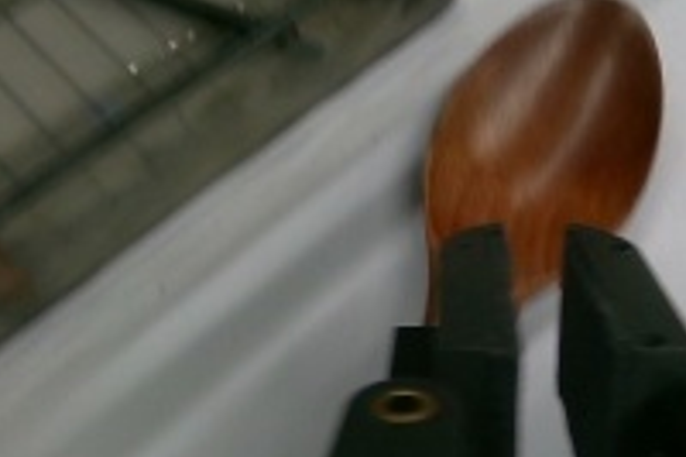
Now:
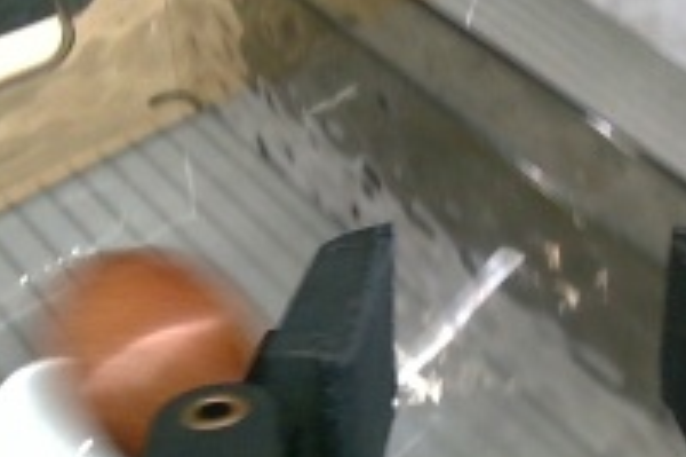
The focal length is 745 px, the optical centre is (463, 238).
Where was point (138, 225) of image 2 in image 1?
out of view
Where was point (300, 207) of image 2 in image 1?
out of view
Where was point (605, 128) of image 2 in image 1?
out of view
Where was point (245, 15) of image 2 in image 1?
out of view
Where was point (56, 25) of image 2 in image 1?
out of view
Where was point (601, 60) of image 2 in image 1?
out of view
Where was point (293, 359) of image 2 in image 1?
on the gripper
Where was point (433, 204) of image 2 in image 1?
out of view
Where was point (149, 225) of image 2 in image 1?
out of view
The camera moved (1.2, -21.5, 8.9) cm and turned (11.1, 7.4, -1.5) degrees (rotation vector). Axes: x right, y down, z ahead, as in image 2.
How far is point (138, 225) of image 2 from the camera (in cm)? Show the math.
Same point in image 1: out of view, so can't triangulate
Depth by eye ≈ 22.6 cm
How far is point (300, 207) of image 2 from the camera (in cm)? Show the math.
Same point in image 1: out of view, so can't triangulate
Depth by eye ≈ 24.0 cm
